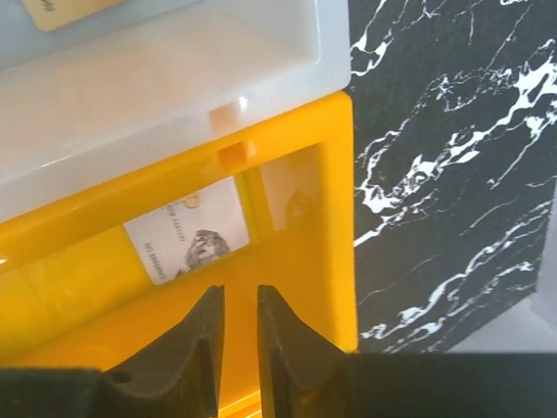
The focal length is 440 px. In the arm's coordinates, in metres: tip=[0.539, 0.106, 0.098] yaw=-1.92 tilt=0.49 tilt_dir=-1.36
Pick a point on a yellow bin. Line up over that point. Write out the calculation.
Yellow bin: pixel (39, 294)
Where the gripper would land: (176, 198)
Error right in the image ≈ -0.067 m
Error up in the image ≈ -0.035 m
Image right, in the arm's axes = (cos(yaw), sin(yaw)) = (cos(-1.92), sin(-1.92)) = (-0.342, -0.940)
Image up, in the arm's axes = (-sin(yaw), cos(yaw)) = (0.940, -0.342)
Move = error right · image right + error up · image up = -0.067 · (-0.342, -0.940) + (-0.035) · (0.940, -0.342) = (-0.010, 0.075) m
New position = tip + move = (0.539, 0.106) + (-0.010, 0.075) = (0.529, 0.181) m
Length of the move = √((-0.010)² + 0.075²) = 0.076 m
Already lined up (within 0.02 m)? 0.076 ≥ 0.02, so no
